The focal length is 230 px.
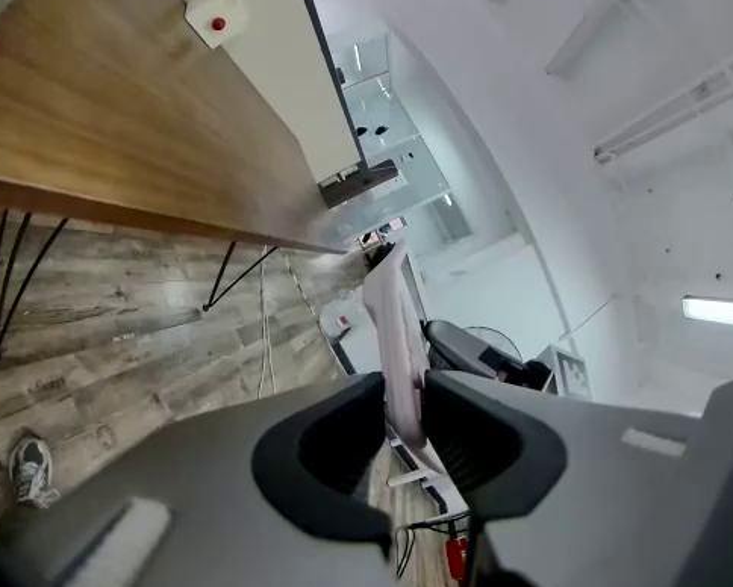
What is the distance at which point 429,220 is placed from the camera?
383.8 centimetres

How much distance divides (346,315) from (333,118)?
164.3 centimetres

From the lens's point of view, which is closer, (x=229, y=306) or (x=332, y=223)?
(x=332, y=223)

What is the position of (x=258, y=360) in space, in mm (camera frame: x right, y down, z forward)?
(-597, 374, 1234)

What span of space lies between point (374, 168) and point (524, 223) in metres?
1.583

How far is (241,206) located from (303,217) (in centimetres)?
27.8

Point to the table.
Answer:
(81, 108)

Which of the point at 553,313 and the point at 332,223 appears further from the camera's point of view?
the point at 553,313

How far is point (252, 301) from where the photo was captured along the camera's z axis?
4.568ft

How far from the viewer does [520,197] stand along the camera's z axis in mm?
1773

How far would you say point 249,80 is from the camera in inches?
20.03

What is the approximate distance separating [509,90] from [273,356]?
3314 mm

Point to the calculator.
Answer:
(396,333)

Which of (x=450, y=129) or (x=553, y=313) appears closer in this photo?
(x=553, y=313)

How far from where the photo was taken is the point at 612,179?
4.740 ft

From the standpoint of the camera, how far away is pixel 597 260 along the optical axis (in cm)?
168.7

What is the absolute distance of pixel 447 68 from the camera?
1.682 meters

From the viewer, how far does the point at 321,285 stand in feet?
8.536

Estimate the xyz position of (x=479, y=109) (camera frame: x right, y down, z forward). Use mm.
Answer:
(1103, -1897, 1709)
